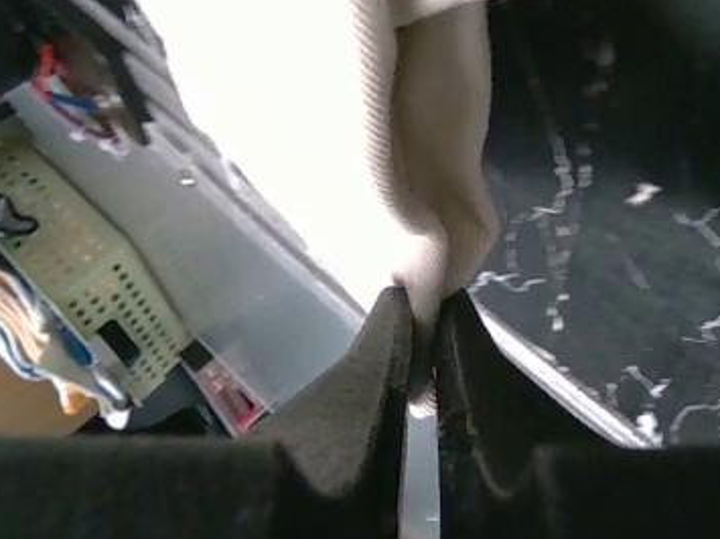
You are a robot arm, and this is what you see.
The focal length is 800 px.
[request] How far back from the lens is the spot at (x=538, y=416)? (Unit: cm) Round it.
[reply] 8 cm
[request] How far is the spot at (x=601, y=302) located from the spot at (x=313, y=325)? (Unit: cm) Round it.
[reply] 25 cm
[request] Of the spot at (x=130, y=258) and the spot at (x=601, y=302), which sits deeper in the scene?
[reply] the spot at (x=130, y=258)
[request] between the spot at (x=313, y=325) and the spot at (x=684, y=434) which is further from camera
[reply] the spot at (x=313, y=325)
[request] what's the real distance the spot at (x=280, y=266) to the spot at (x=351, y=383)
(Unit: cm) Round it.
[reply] 29 cm
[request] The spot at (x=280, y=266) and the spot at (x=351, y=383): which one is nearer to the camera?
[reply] the spot at (x=351, y=383)
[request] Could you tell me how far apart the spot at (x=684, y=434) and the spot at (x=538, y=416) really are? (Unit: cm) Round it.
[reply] 13 cm
